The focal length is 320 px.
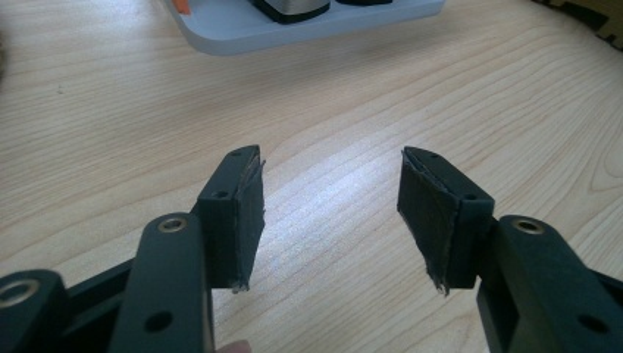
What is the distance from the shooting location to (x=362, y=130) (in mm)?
198

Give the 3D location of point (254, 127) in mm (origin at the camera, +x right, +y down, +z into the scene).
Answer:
(-32, -28, 183)

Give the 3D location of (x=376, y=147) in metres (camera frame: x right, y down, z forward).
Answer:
(0.041, -0.017, 0.193)

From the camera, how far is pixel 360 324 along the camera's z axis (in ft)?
0.46

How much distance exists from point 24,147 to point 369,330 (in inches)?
7.09

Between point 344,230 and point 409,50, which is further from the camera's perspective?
point 409,50

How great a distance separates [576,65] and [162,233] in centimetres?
38.1

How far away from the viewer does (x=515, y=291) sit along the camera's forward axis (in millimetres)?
62

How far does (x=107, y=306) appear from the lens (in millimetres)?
65

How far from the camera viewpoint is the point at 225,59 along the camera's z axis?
205mm

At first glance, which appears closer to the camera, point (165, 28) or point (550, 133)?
point (165, 28)

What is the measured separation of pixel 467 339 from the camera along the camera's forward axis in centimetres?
14.6

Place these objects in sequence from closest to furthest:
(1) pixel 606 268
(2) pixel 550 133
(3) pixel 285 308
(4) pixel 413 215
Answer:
(4) pixel 413 215
(3) pixel 285 308
(1) pixel 606 268
(2) pixel 550 133

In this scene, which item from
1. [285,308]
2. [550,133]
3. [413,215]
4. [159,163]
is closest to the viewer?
[413,215]

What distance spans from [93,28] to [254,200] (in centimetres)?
18.2

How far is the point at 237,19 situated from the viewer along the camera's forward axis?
0.695 ft

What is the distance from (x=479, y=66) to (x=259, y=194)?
0.795 ft

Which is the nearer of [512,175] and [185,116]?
[185,116]

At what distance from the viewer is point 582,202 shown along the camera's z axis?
0.21 metres

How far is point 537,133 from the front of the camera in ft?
0.77

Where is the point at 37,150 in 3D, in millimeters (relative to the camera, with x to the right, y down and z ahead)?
(-129, -12, 149)

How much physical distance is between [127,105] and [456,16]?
288mm

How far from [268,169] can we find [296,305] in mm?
69
